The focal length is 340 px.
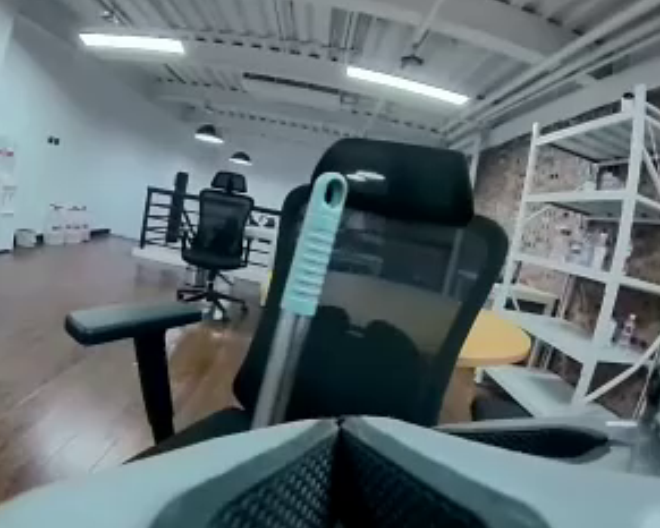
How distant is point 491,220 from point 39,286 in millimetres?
3265

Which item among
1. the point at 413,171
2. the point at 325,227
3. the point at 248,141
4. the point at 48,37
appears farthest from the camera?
the point at 248,141

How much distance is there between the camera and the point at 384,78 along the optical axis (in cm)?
288.1

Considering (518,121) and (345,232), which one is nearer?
(345,232)

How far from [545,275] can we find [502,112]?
6.436ft

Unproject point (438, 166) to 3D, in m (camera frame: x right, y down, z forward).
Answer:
(0.217, -0.195, 0.650)

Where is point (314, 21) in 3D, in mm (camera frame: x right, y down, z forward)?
(-172, -2463, 3035)

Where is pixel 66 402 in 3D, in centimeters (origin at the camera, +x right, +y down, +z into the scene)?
(-116.0, 61.3, 124.5)

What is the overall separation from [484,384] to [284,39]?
404.3cm

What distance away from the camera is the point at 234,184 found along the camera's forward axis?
122.49 inches

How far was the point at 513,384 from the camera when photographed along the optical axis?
194.5cm

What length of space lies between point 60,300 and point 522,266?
3.98m

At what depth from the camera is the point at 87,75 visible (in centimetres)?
369.3

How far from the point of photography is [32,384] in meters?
1.27

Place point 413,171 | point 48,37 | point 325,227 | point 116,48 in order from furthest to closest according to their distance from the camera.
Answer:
point 116,48 > point 48,37 > point 413,171 > point 325,227

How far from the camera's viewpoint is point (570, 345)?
4.968 ft

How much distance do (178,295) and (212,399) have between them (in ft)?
5.33

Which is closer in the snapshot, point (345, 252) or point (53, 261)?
point (345, 252)

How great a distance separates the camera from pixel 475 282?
644 mm

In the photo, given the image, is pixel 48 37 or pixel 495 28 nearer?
pixel 495 28

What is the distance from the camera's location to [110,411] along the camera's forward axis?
4.231 ft

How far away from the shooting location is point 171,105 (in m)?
5.81

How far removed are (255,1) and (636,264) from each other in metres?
3.84
